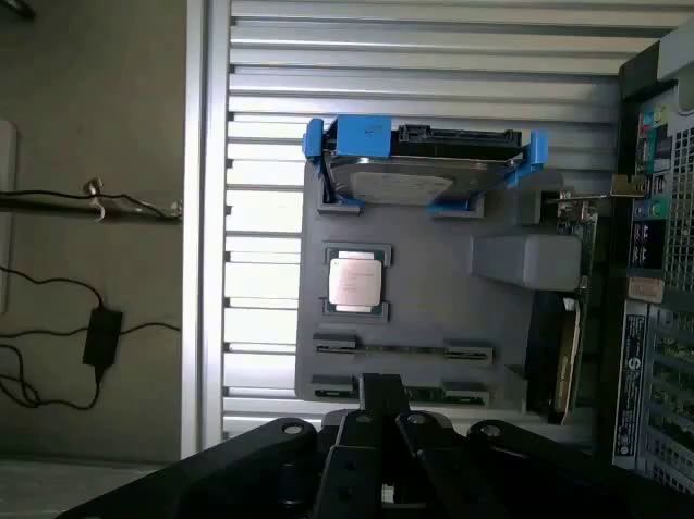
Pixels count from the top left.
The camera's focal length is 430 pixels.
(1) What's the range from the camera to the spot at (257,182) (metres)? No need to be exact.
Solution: 0.37m.
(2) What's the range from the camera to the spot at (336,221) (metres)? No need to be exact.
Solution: 0.36m.
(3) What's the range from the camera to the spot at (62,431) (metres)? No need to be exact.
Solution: 1.22m.
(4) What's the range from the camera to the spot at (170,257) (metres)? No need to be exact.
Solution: 1.20m.
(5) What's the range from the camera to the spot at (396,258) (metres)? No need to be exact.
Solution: 0.36m.
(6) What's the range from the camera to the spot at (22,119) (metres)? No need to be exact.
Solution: 1.24m.
